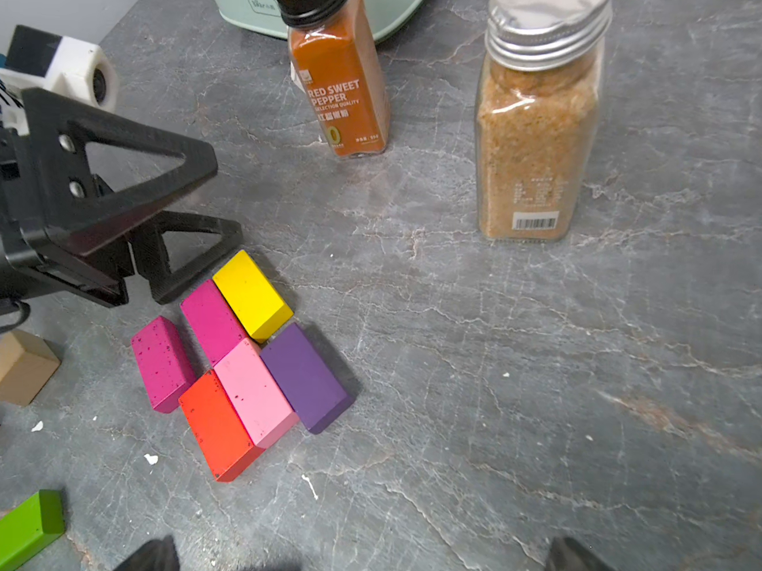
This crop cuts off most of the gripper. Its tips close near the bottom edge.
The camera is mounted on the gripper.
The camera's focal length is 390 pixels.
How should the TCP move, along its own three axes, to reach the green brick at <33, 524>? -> 8.4 inches to the left / 4.9 inches down / 4.2 inches forward
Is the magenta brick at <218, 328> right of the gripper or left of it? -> left
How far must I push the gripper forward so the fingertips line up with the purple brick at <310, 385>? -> 5.0 inches
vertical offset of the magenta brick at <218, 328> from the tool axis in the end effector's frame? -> 0.9 inches down
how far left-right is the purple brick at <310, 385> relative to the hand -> 1.2 inches to the left
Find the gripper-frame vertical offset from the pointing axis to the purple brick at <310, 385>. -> 1.4 inches down
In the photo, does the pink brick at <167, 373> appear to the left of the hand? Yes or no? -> yes
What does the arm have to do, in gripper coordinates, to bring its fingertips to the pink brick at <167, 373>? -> 5.2 inches to the left / 1.9 inches down / 6.2 inches forward
